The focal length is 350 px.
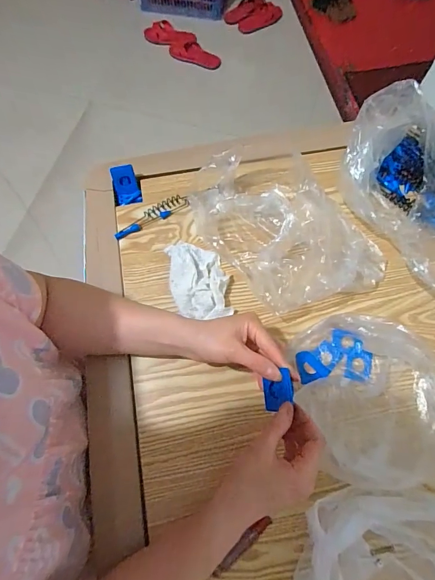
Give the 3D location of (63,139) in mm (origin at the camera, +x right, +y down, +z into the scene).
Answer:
(-876, -860, 2023)

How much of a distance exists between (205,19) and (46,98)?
0.947m

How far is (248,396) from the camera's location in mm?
438

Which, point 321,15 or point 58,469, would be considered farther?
point 321,15

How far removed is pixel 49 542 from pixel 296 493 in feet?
0.758

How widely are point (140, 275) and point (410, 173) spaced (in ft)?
1.435

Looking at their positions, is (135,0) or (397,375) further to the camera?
(135,0)

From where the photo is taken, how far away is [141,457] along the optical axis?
0.417 m

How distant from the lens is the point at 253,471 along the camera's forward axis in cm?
33.0

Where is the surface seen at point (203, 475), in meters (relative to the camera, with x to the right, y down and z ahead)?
(-0.016, 0.214, 0.409)

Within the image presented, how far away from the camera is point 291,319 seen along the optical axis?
47.4 centimetres

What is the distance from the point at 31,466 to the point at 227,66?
2065 millimetres

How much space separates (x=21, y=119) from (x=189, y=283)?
210.8cm

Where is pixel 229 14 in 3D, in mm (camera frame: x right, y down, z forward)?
(61, -1422, 1828)

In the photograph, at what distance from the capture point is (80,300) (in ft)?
1.424

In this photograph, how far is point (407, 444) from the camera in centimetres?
40.3

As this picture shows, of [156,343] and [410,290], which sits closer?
[156,343]

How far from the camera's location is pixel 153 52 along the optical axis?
184.3cm

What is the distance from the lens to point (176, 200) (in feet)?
1.742

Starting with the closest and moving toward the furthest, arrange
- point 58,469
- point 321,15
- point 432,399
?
point 58,469 < point 432,399 < point 321,15

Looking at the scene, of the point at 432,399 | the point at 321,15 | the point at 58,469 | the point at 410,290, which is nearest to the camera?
the point at 58,469

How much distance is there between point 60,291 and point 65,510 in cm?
24.1

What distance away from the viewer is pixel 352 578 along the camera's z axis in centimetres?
36.4
